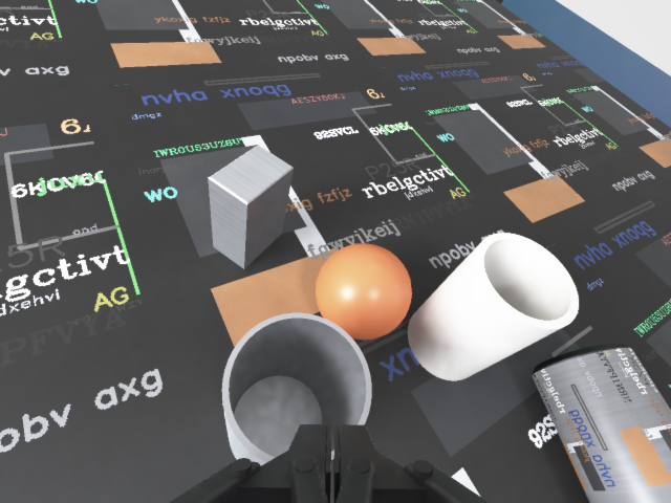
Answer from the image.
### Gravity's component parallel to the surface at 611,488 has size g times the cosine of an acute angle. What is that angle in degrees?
around 11°

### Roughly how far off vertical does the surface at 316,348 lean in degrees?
around 1°

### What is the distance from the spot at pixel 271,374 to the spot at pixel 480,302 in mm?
around 133 mm

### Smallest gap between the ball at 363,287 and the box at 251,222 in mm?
around 52 mm

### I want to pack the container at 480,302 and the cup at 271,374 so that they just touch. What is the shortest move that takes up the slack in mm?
around 79 mm

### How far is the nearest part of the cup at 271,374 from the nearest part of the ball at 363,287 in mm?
around 32 mm

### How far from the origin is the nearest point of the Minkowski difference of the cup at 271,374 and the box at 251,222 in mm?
around 83 mm

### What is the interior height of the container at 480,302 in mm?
around 97 mm

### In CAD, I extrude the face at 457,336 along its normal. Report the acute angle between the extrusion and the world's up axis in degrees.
around 90°

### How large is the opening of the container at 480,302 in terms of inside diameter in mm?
around 53 mm

